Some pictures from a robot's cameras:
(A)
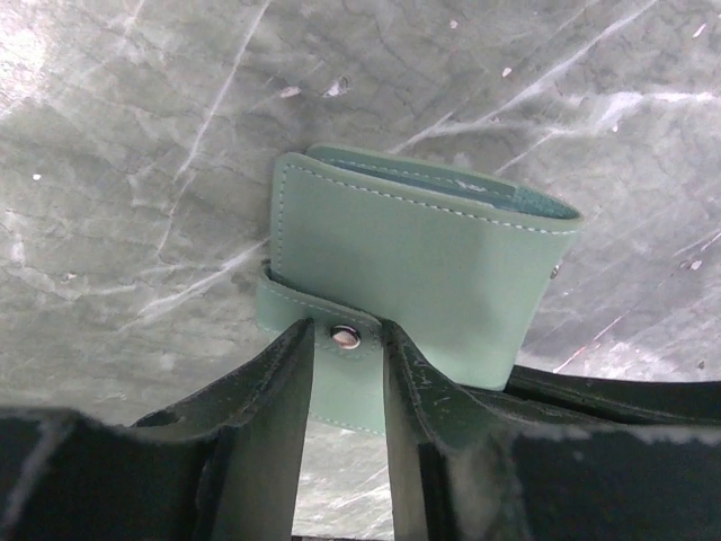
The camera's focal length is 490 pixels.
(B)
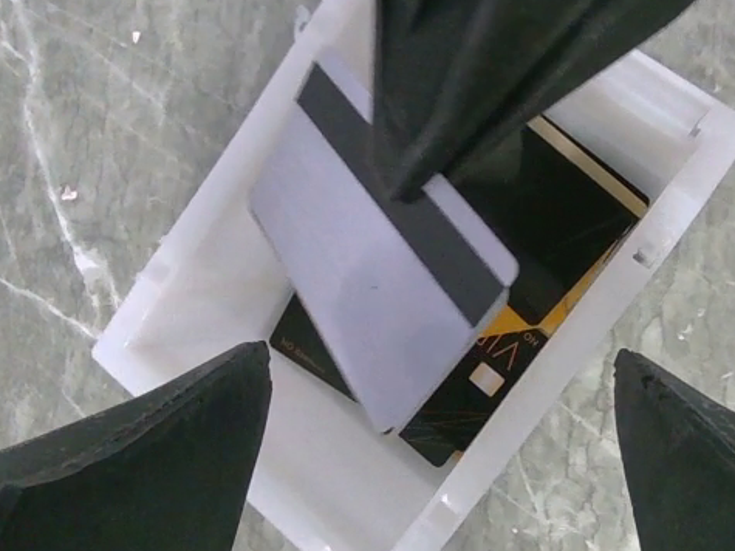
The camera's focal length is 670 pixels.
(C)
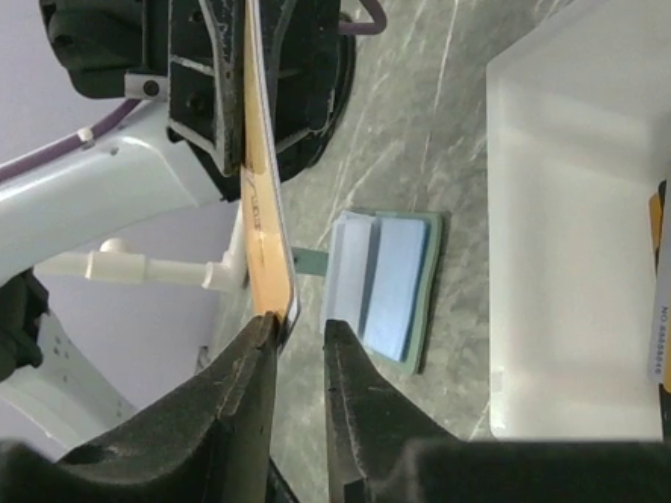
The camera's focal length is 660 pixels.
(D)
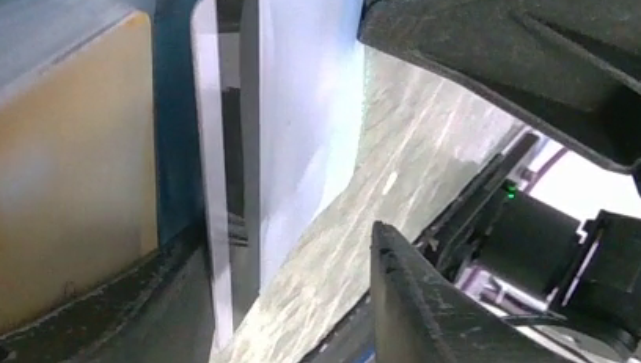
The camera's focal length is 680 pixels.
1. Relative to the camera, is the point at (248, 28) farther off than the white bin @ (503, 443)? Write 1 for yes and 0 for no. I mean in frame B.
1
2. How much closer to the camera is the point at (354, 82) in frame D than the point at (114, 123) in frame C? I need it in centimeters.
18.0
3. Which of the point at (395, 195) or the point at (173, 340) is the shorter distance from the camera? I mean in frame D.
point at (173, 340)
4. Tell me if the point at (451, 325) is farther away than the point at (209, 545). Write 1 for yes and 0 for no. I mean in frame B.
1
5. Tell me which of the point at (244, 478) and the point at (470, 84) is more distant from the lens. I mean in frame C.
point at (470, 84)
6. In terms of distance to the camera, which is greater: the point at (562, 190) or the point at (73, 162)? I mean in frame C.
point at (73, 162)
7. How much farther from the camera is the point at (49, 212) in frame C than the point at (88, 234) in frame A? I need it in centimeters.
24.1
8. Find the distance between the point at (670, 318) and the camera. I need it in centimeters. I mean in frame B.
23.2
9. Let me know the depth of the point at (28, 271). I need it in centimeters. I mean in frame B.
32.9
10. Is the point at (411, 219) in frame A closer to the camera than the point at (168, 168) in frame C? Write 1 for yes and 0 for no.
1
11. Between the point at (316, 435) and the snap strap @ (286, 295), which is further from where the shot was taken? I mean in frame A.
point at (316, 435)
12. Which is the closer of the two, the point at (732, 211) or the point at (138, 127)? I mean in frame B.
point at (732, 211)
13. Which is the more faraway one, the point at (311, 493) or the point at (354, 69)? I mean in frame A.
point at (311, 493)
